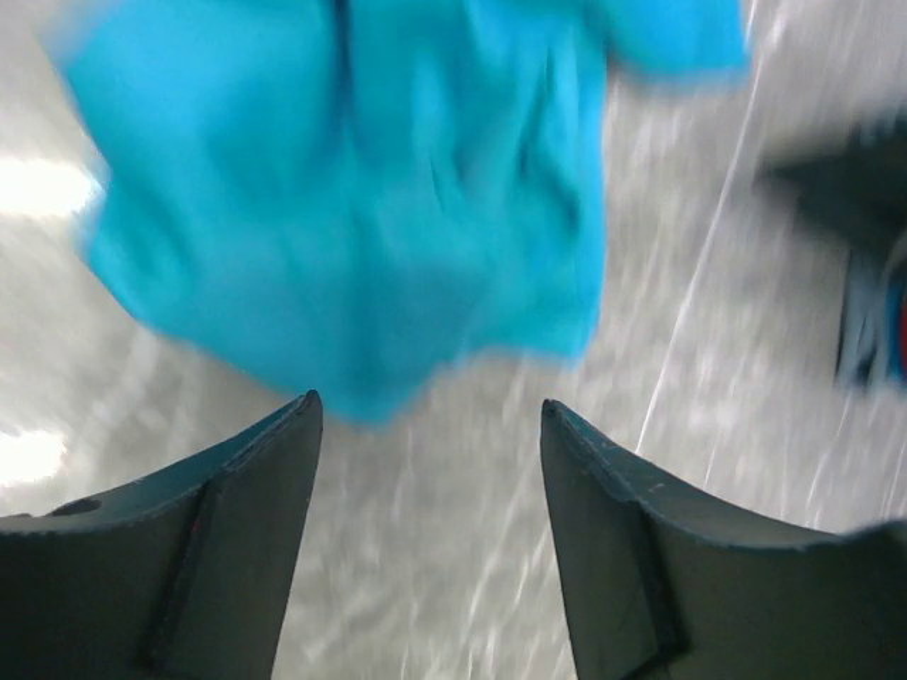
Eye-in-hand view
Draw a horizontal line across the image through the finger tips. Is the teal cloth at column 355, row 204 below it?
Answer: No.
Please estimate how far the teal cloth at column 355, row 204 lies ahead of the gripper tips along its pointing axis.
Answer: Close to 105 mm.
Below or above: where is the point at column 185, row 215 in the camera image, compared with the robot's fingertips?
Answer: The point at column 185, row 215 appears above the robot's fingertips in the camera image.
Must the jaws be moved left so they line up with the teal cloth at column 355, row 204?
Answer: yes
